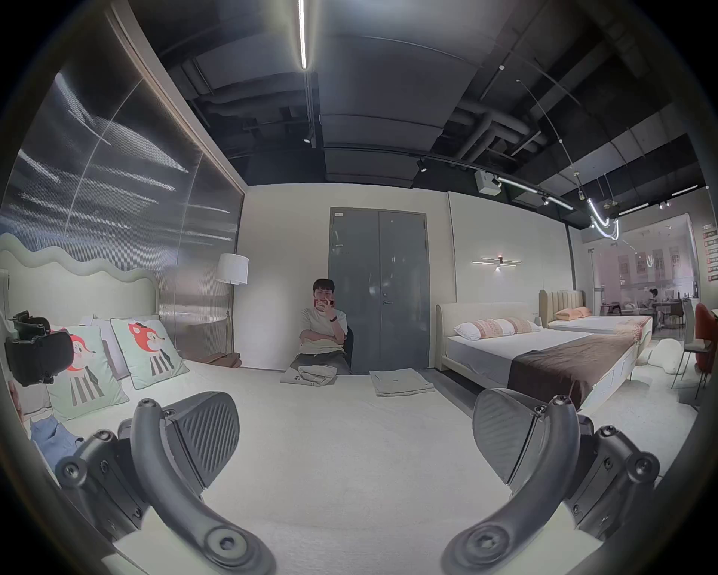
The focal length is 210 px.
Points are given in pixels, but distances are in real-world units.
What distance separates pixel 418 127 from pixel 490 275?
2.498m

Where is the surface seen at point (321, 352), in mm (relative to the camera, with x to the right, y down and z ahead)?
(-301, 508, 1620)

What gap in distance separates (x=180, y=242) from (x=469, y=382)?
3.464 meters

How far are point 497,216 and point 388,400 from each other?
148.09 inches

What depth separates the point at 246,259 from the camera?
6.904 feet

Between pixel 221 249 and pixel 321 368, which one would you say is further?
pixel 221 249

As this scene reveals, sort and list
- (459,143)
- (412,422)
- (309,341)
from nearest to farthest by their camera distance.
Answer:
(412,422) → (309,341) → (459,143)

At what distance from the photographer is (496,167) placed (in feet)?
10.612

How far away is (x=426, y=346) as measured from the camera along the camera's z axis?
291.9 cm

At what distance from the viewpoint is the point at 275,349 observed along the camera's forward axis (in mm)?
2694

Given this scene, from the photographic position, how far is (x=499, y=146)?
9.238 feet

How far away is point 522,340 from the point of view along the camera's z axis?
1.965 meters

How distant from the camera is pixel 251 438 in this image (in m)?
0.516

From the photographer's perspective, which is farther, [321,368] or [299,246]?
[299,246]

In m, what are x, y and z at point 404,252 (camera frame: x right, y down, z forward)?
(0.654, -0.515, 2.990)

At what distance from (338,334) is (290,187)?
2410mm

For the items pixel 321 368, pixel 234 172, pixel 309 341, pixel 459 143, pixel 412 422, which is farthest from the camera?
pixel 459 143

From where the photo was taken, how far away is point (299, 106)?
226.6 centimetres

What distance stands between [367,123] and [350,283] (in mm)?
2002

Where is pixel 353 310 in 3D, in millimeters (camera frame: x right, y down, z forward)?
(-69, 300, 2862)

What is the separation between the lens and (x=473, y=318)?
2.747m

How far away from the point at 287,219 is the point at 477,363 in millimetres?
3040

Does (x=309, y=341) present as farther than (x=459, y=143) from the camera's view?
No
